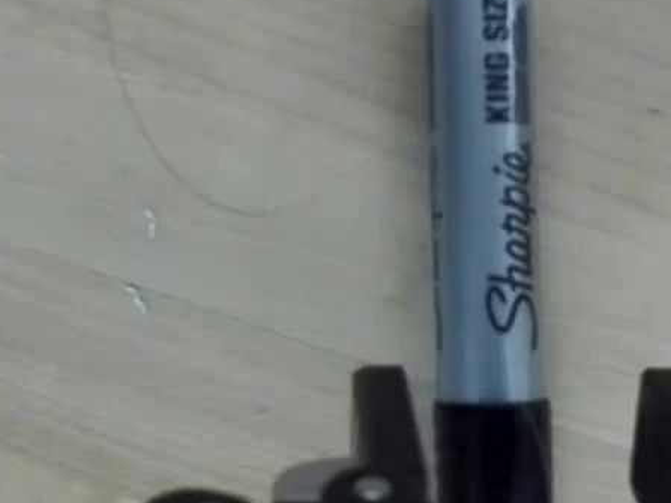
the marker located at (487, 177) range from camera: 8.4 inches.
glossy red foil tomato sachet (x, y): Can't see any glossy red foil tomato sachet.
the surface at (216, 81) depth value: 9.1 inches.
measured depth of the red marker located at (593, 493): Not found.
